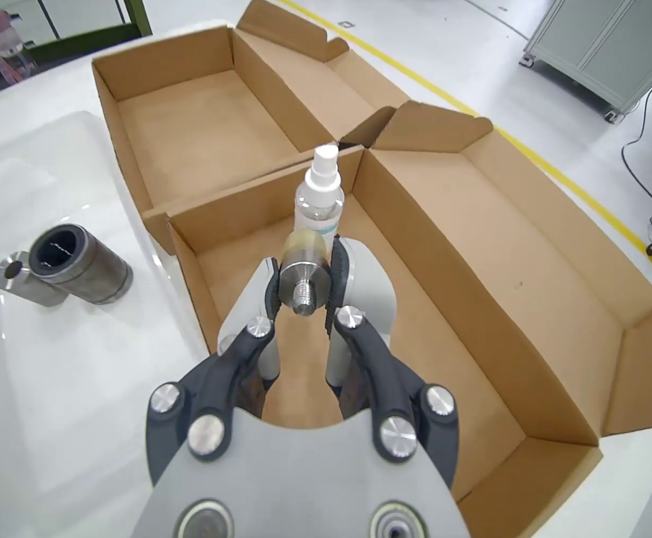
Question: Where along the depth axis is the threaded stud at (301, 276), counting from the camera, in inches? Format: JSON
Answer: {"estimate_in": 4.5}

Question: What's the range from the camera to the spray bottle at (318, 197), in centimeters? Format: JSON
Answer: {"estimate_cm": 18.4}

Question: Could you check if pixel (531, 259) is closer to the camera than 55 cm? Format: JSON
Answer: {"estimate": true}

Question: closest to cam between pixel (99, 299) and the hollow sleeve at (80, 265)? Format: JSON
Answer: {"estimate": "hollow sleeve at (80, 265)"}

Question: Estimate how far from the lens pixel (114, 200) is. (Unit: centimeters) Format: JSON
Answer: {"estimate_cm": 29.0}

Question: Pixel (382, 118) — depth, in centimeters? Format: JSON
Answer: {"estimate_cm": 26.1}

